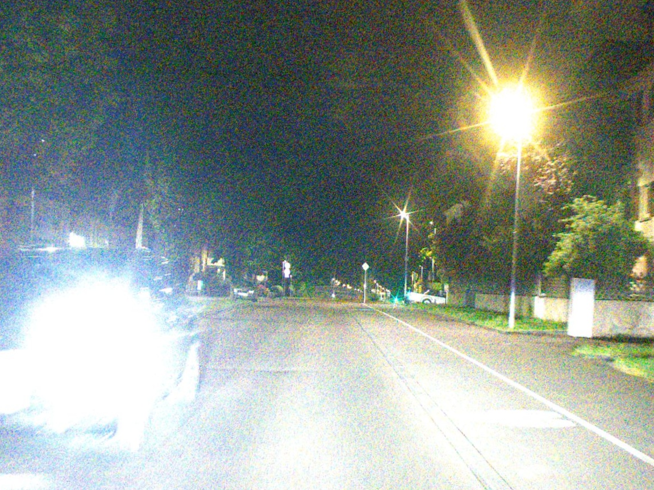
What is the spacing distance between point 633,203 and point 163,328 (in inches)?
915

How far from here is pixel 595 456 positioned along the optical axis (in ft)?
25.6

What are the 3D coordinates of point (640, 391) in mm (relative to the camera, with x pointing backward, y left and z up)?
(-12461, -4323, -1928)

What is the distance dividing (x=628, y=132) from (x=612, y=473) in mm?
21664

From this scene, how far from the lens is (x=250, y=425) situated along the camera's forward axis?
9.58 meters

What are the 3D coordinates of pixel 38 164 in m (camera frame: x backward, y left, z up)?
(-14.52, 4.50, 1.19)

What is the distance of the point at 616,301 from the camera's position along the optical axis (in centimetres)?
2629

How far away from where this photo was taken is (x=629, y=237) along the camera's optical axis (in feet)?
87.0

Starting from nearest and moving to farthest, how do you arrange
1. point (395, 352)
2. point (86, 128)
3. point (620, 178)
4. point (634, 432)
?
1. point (634, 432)
2. point (86, 128)
3. point (395, 352)
4. point (620, 178)

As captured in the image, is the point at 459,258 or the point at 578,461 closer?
the point at 578,461

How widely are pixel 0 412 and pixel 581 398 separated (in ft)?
24.0

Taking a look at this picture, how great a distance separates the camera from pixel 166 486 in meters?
6.79

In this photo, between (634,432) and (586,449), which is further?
(634,432)

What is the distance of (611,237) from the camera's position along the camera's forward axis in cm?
2587

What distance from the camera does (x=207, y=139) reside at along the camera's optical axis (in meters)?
34.0

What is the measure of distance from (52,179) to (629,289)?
1782 cm

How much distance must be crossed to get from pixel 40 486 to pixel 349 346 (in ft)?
47.0

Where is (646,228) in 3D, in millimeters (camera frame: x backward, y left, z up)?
(-27772, -9785, 480)

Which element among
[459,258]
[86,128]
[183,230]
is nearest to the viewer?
[86,128]

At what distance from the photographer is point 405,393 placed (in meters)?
12.4

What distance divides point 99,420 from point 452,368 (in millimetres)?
8950

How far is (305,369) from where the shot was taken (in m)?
15.6

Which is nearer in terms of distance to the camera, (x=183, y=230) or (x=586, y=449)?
(x=586, y=449)
